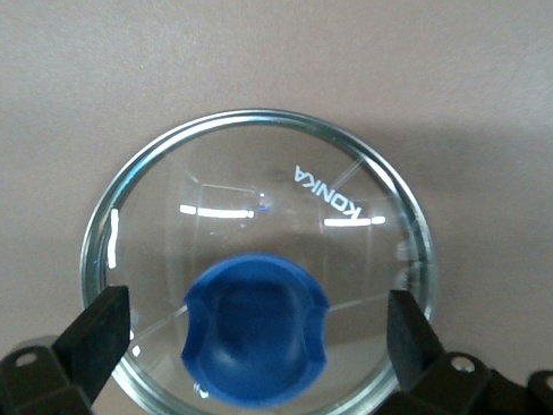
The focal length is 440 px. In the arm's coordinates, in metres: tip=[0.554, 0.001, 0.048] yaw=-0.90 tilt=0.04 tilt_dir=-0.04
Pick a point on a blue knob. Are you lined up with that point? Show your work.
Blue knob: at (255, 325)
Going straight down, the gripper lands at: (259, 311)
Offset right in the picture ≈ -0.002 m
Offset up in the picture ≈ -0.006 m
Picture right, in the arm's axes = (cos(yaw), sin(yaw)) = (cos(-0.90), sin(-0.90)) = (0.622, -0.783)
Picture up, in the arm's axes = (-sin(yaw), cos(yaw)) = (0.783, 0.622)
Move = offset right × picture right + offset up × picture up = -0.002 × (0.622, -0.783) + (-0.006) × (0.783, 0.622) = (-0.006, -0.002) m
New position = tip + move = (0.554, 0.001) + (-0.006, -0.002) = (0.548, -0.001) m
Length of the move = √((-0.006)² + (-0.002)²) = 0.006 m
Lined up (within 0.02 m)? 0.006 < 0.02, so yes
